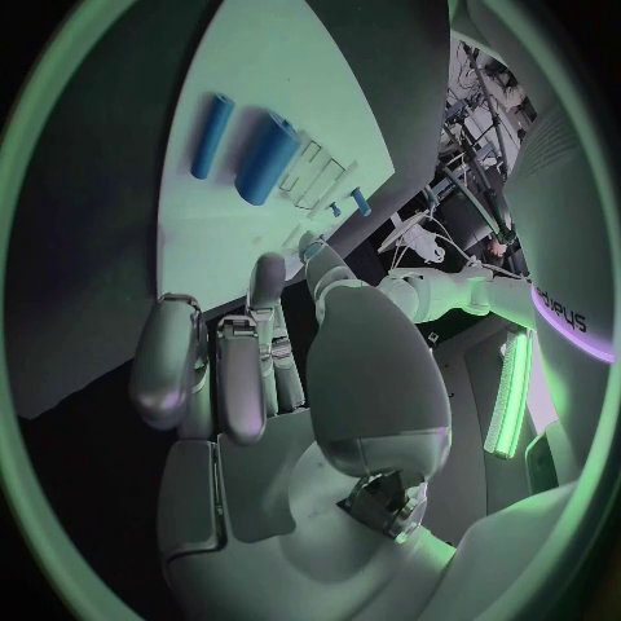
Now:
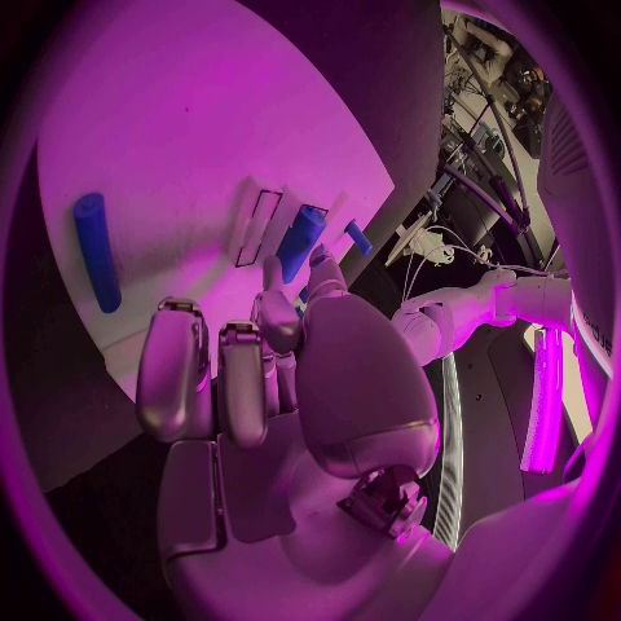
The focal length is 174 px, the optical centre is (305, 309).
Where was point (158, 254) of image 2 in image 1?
[236, 157]
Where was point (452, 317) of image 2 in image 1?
[430, 290]
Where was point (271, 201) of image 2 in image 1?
[314, 149]
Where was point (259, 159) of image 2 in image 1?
[312, 122]
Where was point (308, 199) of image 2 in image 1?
[335, 156]
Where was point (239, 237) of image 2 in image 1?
[287, 167]
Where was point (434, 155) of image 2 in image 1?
[433, 155]
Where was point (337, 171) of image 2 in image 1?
[354, 145]
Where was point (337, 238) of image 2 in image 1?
[343, 199]
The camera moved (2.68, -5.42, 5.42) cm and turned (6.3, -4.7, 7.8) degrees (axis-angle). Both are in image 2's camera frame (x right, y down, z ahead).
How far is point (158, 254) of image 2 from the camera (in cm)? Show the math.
Match in image 1: (236, 157)
Lens distortion: too large to triangulate
Estimated depth ≈ 7.9 cm
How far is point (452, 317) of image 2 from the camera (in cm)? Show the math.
Match in image 1: (430, 290)
Lens distortion: too large to triangulate
Estimated depth ≈ 27.3 cm
